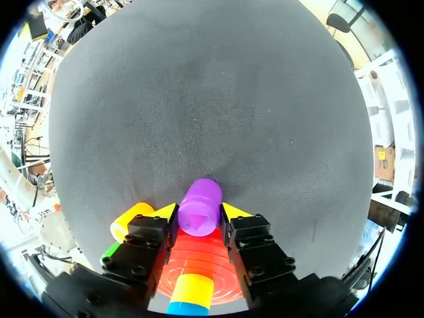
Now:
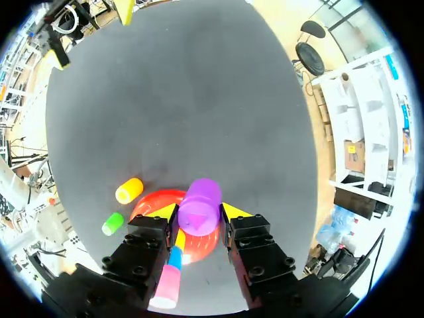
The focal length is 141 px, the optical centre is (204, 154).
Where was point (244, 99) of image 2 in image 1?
[309, 85]
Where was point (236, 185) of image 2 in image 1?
[296, 217]
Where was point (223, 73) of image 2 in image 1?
[275, 47]
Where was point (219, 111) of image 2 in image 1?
[279, 99]
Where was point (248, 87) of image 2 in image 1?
[309, 68]
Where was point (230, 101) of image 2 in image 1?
[292, 86]
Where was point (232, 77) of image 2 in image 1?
[287, 53]
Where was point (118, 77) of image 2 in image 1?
[123, 58]
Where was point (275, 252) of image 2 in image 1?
on the gripper
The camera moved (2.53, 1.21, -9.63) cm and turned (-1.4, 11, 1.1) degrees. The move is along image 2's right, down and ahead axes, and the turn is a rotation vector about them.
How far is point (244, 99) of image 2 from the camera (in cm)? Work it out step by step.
Same point in image 1: (309, 85)
Lens distortion: too large to triangulate
Estimated depth ≈ 23.0 cm
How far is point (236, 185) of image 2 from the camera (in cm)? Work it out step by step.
Same point in image 1: (296, 217)
Lens distortion: too large to triangulate
Estimated depth ≈ 24.1 cm
